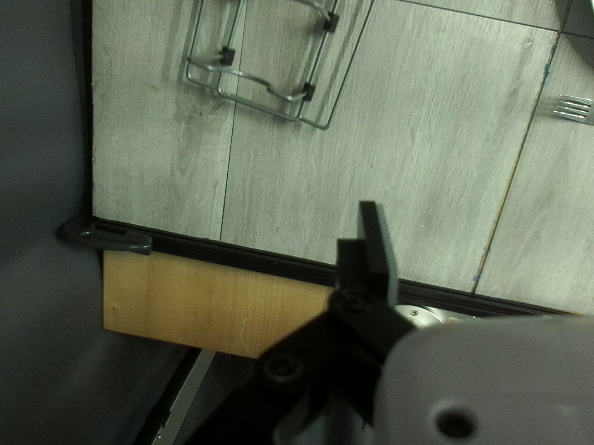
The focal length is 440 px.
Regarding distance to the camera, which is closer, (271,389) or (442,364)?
(442,364)

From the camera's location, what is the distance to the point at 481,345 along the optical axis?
0.07 m

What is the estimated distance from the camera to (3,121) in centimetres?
42.3

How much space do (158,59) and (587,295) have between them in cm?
55.1

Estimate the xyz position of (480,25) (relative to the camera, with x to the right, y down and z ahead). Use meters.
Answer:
(0.180, -0.193, 0.424)

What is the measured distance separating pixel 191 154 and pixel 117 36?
140 millimetres

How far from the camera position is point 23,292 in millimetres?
472

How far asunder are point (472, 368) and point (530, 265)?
1.610ft

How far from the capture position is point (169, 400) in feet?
2.42

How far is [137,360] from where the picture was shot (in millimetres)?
679

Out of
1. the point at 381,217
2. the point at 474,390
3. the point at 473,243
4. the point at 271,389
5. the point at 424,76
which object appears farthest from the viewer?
the point at 473,243

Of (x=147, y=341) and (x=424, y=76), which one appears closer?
(x=424, y=76)

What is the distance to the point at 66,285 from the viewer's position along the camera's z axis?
0.53 metres

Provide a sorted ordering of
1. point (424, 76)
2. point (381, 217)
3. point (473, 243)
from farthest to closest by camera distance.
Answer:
point (473, 243) → point (424, 76) → point (381, 217)

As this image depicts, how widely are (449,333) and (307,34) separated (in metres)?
0.43

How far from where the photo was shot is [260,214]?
0.53 meters

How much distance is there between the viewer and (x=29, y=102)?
0.45m

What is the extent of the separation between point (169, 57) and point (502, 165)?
0.37 meters

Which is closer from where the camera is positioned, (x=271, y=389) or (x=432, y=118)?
(x=271, y=389)

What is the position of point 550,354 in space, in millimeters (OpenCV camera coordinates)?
(42, 22, 71)

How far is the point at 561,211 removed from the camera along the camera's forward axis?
0.47 metres

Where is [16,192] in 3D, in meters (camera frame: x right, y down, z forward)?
(-0.271, -0.030, 0.452)

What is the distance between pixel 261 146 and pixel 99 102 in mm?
184
